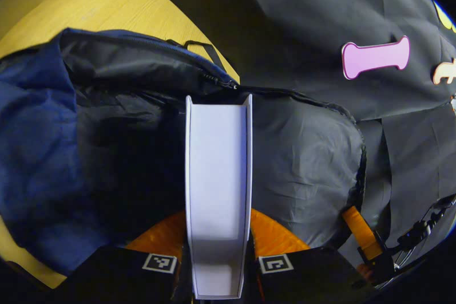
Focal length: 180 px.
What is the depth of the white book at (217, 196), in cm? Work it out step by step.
Physical size: about 3.9 cm
Edge pixels: (185, 196), (252, 196)
Apparent size = 252 - 185 = 67 px
Depth = focal length * physical size / apparent size = 180 * 3.9 / 67 = 10.5 cm
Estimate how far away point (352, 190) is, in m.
0.159
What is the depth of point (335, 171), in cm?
15.3
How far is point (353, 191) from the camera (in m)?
0.159
